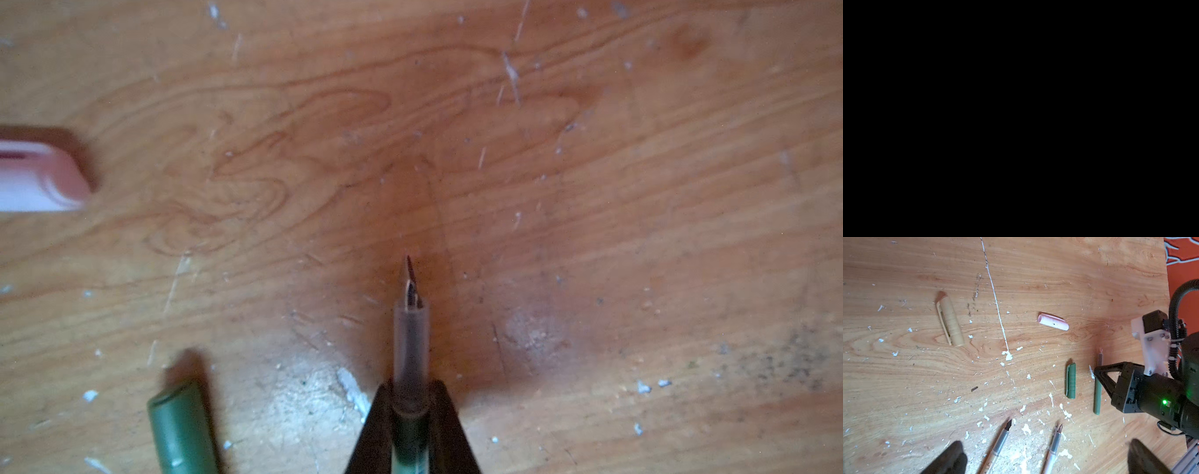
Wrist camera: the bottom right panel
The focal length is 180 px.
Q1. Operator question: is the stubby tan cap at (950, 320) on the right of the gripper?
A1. No.

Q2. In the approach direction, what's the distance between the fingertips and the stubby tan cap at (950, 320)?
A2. For the fingertips to be even with the stubby tan cap at (950, 320), the arm must advance 15.3 centimeters.

